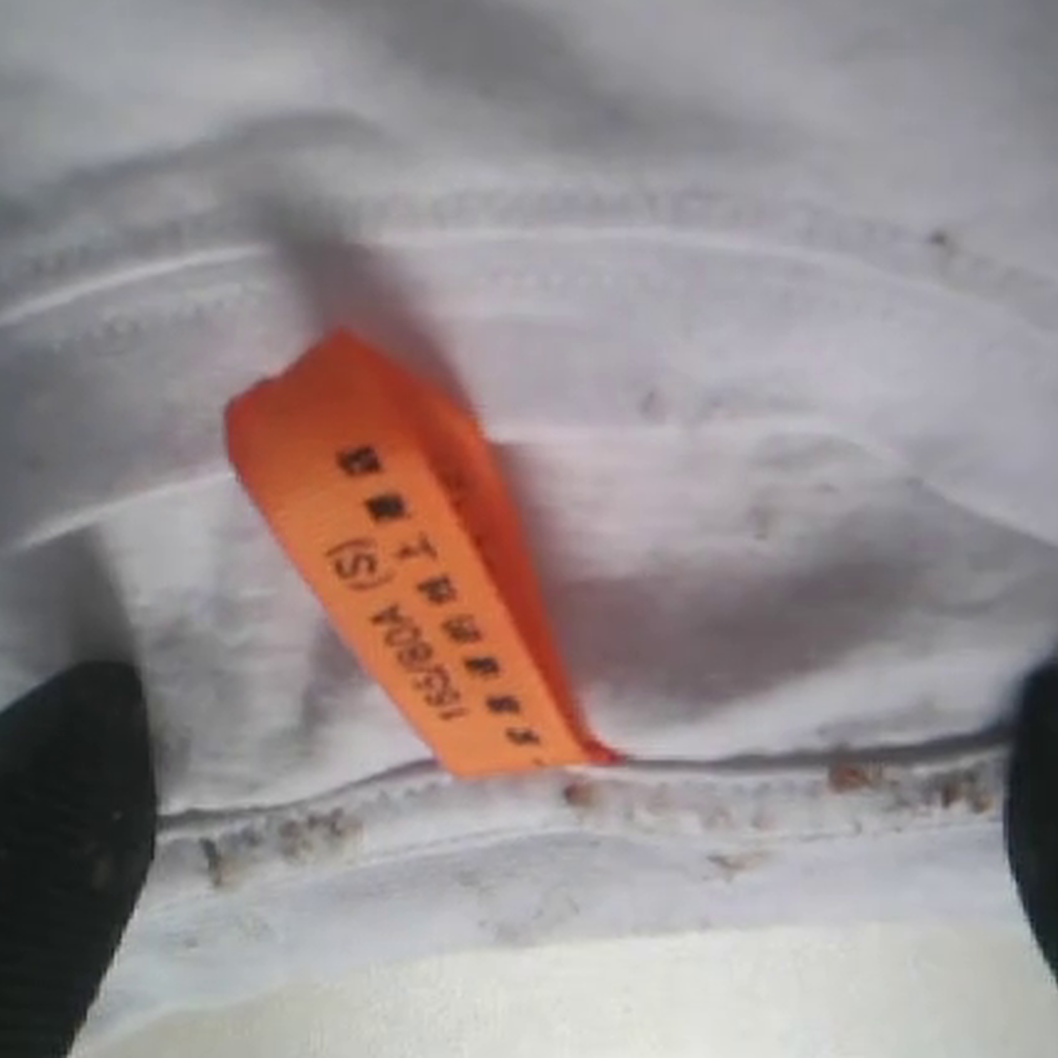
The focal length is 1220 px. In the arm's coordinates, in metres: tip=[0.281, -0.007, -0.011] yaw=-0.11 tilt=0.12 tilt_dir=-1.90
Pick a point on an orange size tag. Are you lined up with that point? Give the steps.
Orange size tag: pixel (425, 562)
Spot straight below the gripper: (576, 739)
Gap right in the image ≈ -0.012 m
Gap up in the image ≈ 0.028 m
Image right, in the arm's axes = (cos(yaw), sin(yaw)) = (cos(-0.11), sin(-0.11)) = (0.994, -0.110)
Image up, in the arm's axes = (-sin(yaw), cos(yaw)) = (0.110, 0.994)
Move = gap right × image right + gap up × image up = -0.012 × (0.994, -0.110) + 0.028 × (0.110, 0.994) = (-0.009, 0.029) m
New position = tip + move = (0.281, -0.007) + (-0.009, 0.029) = (0.272, 0.022) m
Length of the move = √((-0.009)² + 0.029²) = 0.030 m
Lined up (within 0.02 m)? 0.030 ≥ 0.02, so no
